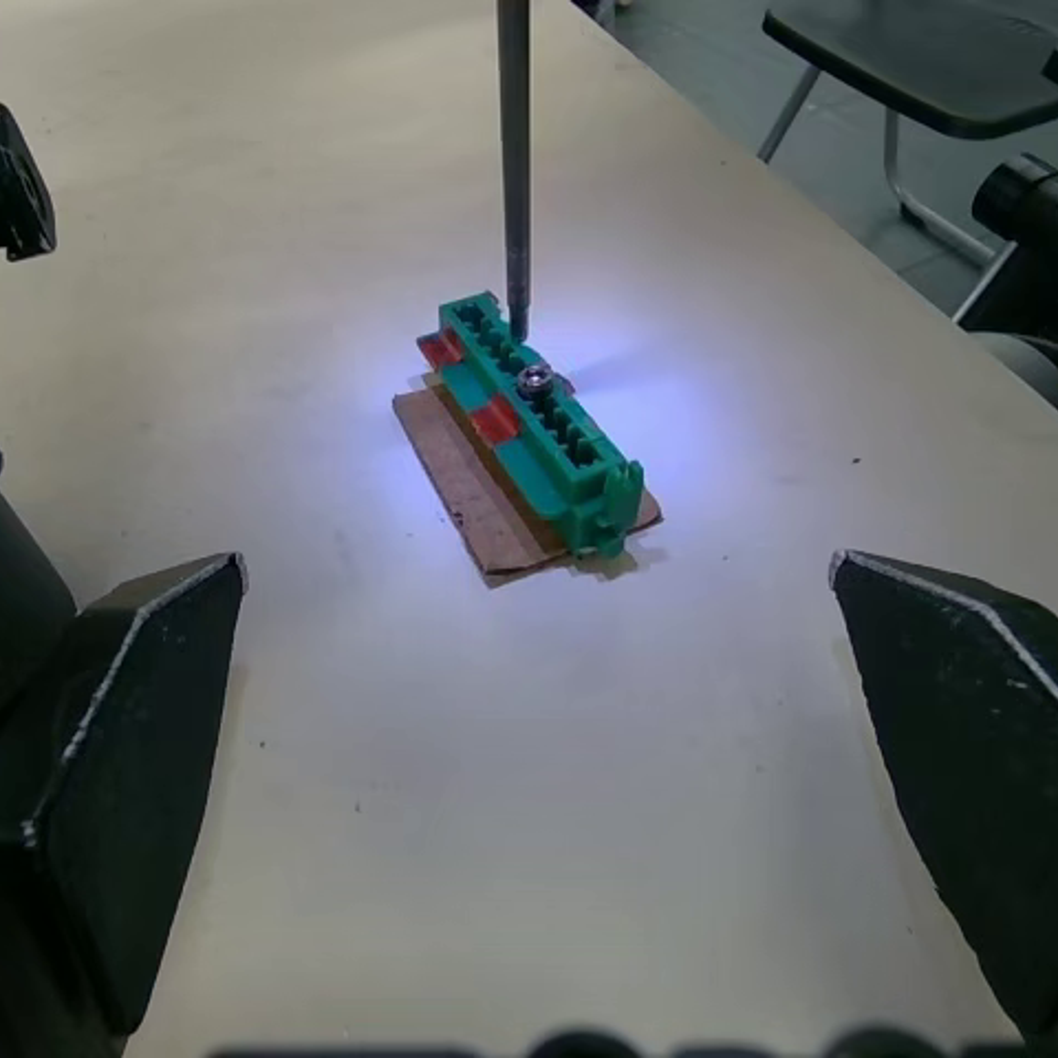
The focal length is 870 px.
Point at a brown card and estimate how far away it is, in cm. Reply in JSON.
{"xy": [505, 538], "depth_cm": 12.1}
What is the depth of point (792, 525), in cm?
11.7
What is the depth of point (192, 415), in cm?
14.3
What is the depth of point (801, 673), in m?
0.104
